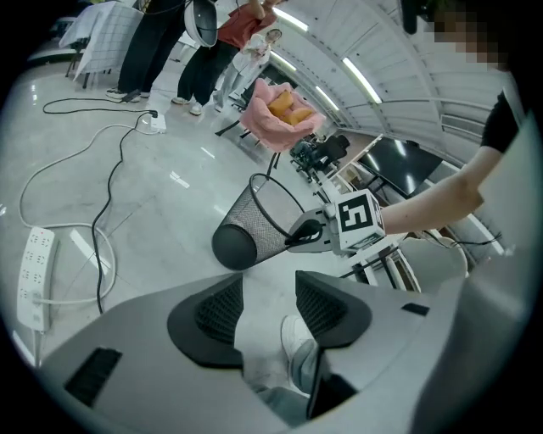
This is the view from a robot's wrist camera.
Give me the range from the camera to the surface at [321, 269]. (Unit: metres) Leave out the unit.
0.818
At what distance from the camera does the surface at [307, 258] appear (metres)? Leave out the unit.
0.792
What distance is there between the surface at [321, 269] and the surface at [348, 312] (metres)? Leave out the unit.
0.907
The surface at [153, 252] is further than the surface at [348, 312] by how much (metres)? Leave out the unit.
0.224
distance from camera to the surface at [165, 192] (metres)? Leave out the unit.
0.392
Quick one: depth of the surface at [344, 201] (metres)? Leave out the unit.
0.202
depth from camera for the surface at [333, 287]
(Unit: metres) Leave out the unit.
0.064
